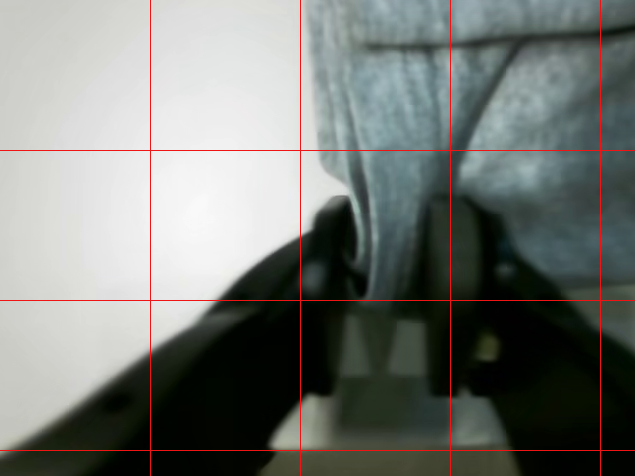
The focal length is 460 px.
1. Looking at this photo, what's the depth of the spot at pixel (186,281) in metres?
Approximately 0.134 metres
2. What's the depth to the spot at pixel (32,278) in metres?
Approximately 0.142 metres
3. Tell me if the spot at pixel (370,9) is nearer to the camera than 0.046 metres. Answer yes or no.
No
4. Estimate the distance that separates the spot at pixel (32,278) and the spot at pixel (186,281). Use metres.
Approximately 0.042 metres
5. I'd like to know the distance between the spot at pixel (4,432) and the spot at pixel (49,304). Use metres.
Approximately 0.046 metres
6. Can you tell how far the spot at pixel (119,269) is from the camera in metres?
Approximately 0.137 metres
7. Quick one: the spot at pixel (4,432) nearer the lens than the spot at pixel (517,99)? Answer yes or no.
No
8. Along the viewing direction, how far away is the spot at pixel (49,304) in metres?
Approximately 0.143 metres
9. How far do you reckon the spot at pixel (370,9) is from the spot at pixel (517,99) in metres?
Approximately 0.038 metres
